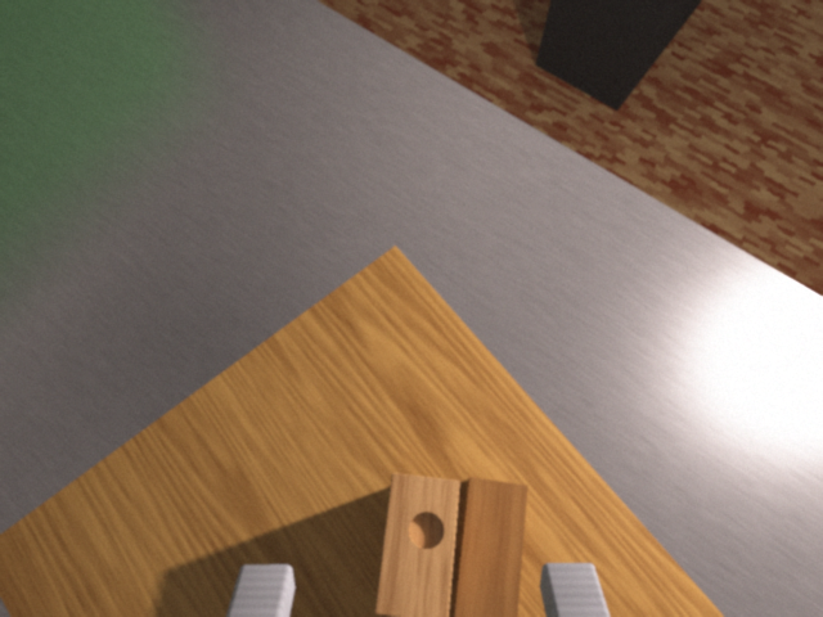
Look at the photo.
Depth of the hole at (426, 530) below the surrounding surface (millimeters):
5
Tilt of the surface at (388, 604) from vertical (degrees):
90
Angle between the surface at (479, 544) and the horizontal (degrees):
0
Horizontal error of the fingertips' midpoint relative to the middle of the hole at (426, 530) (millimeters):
8
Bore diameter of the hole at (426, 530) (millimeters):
16
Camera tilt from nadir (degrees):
20
